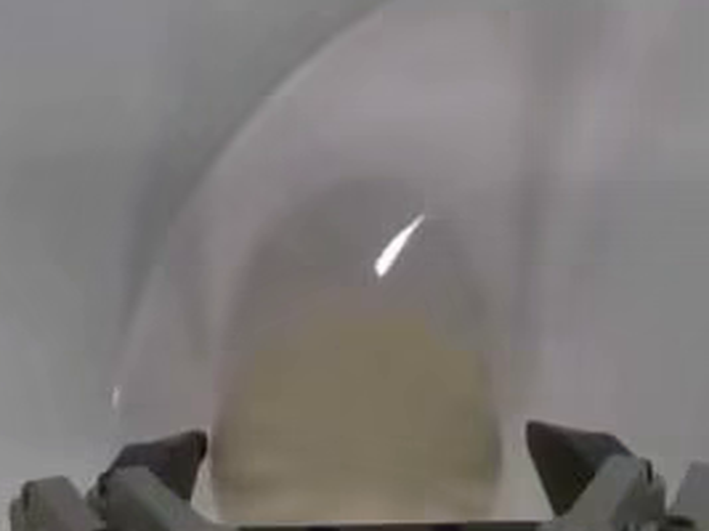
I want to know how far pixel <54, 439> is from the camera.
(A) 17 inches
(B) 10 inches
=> (B) 10 inches
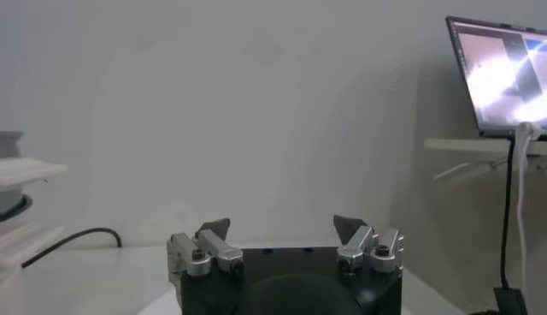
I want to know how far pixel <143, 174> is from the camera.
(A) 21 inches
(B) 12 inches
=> (A) 21 inches
